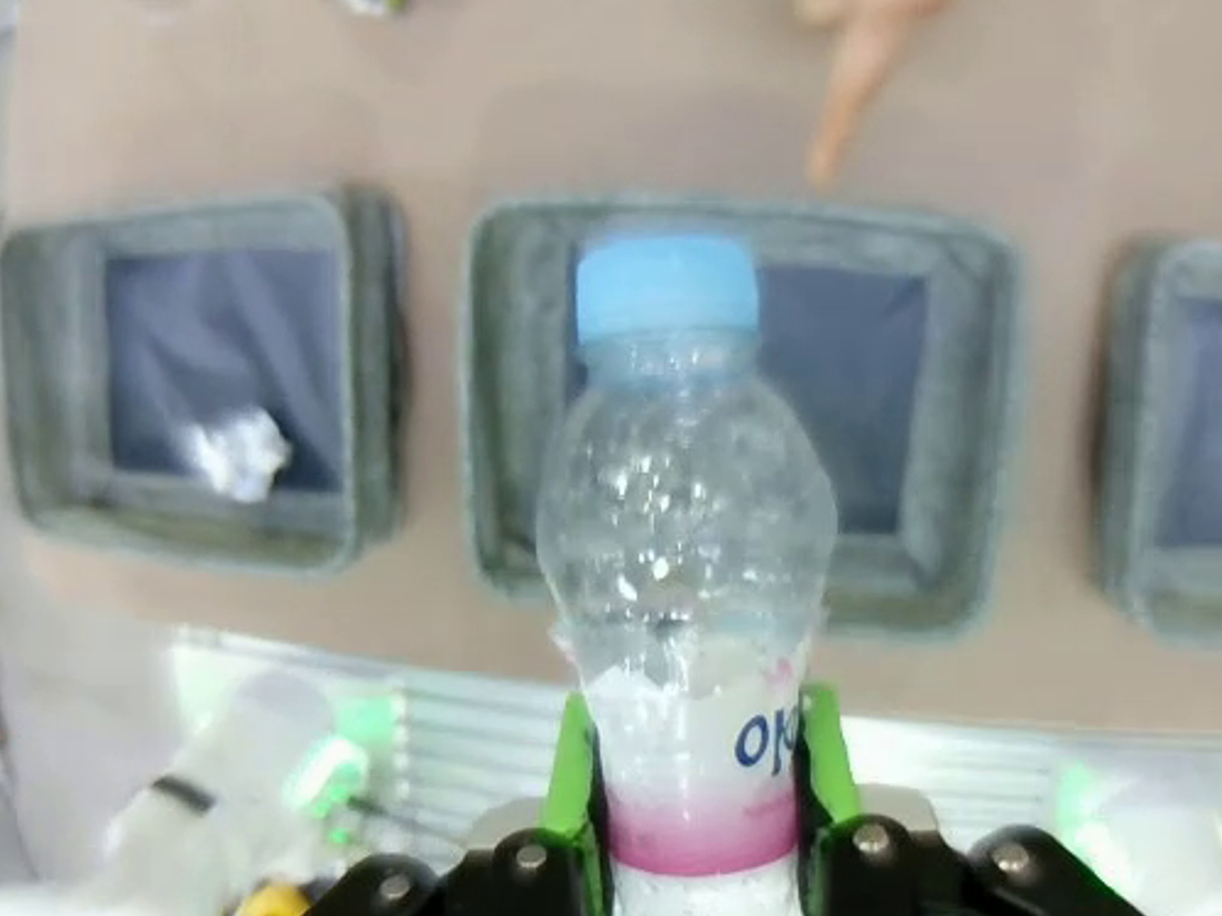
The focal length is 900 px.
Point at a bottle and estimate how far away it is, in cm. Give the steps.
Position in the image: (686, 513)
Edges: (562, 638), (809, 638)
Size in pixels = 809 - 562 = 247 px
Physical size: about 3.6 cm
Distance = focal length * physical size / size in pixels = 900 * 3.6 / 247 = 13.1 cm
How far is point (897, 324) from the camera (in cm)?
49.4
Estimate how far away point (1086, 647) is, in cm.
54.0
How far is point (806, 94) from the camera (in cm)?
46.9
